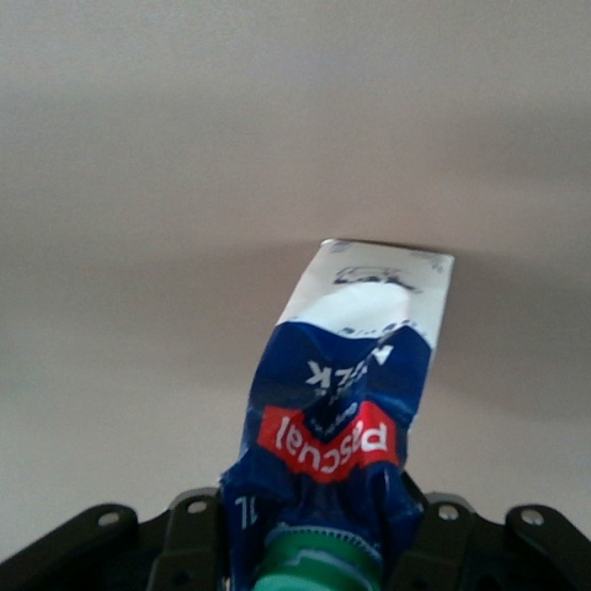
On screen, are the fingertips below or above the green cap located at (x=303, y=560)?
above

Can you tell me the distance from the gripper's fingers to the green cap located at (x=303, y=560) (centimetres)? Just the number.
5.6

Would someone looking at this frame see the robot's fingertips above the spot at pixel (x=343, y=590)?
yes

